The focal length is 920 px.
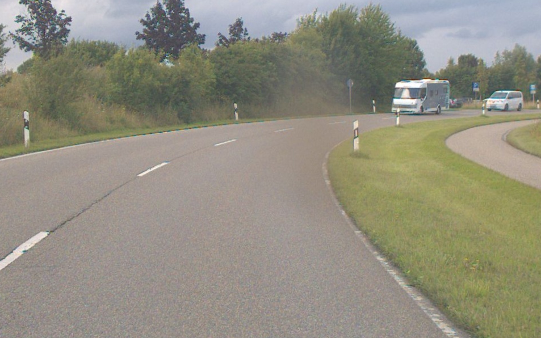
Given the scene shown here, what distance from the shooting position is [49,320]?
635 centimetres

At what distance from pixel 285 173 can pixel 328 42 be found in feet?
198

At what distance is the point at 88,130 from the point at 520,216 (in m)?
25.4

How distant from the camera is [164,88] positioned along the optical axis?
162 ft

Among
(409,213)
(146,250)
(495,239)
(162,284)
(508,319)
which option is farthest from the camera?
(409,213)

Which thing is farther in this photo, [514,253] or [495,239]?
[495,239]

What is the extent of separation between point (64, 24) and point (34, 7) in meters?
1.85

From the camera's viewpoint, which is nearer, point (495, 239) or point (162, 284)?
point (162, 284)

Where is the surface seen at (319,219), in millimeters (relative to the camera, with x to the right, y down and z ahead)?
(639, 626, 12267)

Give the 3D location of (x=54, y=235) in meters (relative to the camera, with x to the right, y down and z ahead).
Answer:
(-2.43, 0.71, 10.26)

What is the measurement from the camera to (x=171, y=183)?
16880mm

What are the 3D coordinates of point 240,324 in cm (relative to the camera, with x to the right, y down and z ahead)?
(-21, 102, 644)

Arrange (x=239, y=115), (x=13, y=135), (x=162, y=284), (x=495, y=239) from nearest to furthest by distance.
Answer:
(x=162, y=284)
(x=495, y=239)
(x=13, y=135)
(x=239, y=115)

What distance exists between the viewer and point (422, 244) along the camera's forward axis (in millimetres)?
9663

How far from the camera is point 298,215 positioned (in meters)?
12.6

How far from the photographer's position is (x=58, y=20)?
4840 centimetres

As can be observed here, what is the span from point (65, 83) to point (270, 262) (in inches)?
1102

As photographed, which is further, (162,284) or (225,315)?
(162,284)

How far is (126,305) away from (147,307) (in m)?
0.16

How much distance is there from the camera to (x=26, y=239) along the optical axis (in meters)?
9.83

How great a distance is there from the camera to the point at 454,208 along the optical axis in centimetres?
1342

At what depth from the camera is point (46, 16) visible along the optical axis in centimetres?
4864

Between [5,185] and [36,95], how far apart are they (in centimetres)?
2052
